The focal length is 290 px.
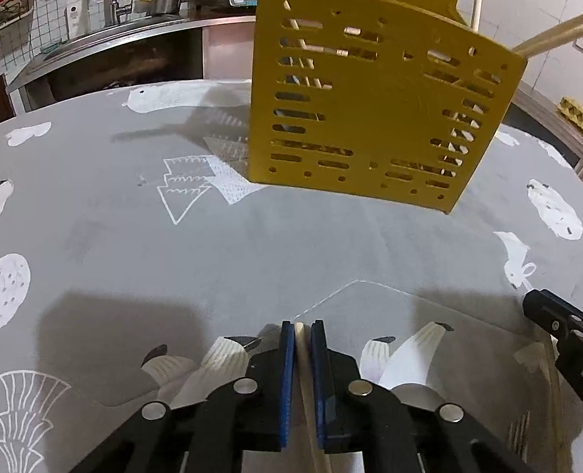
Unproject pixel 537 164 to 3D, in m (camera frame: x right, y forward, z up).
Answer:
(0.344, 0.298, 0.111)

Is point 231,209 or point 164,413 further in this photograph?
point 231,209

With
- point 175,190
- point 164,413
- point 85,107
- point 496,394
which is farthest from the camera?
point 85,107

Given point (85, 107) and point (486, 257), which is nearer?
point (486, 257)

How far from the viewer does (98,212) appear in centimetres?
16.1

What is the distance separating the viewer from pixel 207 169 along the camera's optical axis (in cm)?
19.3

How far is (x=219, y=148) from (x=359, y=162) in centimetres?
10.4

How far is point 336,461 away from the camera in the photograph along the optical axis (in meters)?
0.091

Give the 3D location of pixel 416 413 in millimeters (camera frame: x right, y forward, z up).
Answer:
(32, 62, -46)

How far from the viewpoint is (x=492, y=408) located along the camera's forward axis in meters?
0.105

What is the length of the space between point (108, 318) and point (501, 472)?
0.527ft

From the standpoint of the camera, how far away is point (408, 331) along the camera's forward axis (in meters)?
0.133

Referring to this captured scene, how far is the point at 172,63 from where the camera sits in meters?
0.815

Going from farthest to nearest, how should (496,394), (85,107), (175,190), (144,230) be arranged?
(85,107) > (175,190) > (144,230) > (496,394)

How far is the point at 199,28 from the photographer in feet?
2.344

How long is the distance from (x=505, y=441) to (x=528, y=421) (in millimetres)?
24

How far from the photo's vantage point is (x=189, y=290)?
137 mm

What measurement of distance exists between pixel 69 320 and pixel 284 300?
115mm

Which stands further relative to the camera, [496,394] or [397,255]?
[397,255]

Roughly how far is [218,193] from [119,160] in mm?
93

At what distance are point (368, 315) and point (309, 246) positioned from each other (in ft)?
0.162

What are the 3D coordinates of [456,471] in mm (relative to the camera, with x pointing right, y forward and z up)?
(33, 38, -47)

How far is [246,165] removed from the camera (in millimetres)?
201
